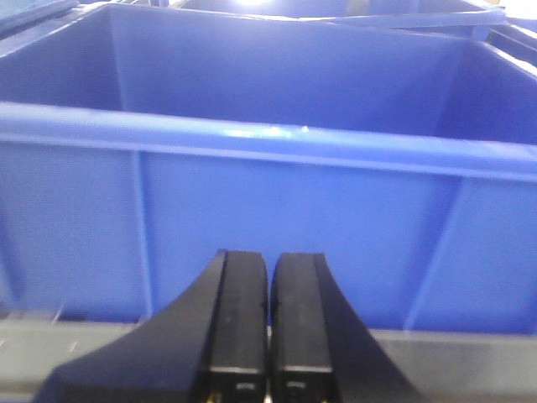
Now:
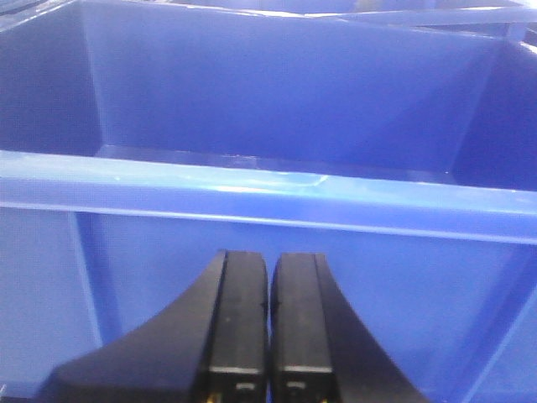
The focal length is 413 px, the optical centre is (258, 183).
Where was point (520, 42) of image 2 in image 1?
[482, 41]
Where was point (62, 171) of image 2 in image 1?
[119, 124]
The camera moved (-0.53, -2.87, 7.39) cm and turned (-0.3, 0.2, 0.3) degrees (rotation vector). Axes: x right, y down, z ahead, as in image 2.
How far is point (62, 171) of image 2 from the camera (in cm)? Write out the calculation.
Match in image 1: (119, 124)
Lens distortion: small
With the camera's turn undone = (119, 124) rotated by (0.3, -0.2, -0.3) degrees = (117, 122)
Parallax in x = 117 - 62 = 55 px
Pixels from centre = 117 - 258 = -141 px
Depth = (focal length * move right - pixels from centre * move ahead) / parallax = (413 * (-0.53) - (-141) * 7.39) / 55 = (-218.89 - (-1041.99)) / 55 = 823.1 / 55 = 15.0 cm
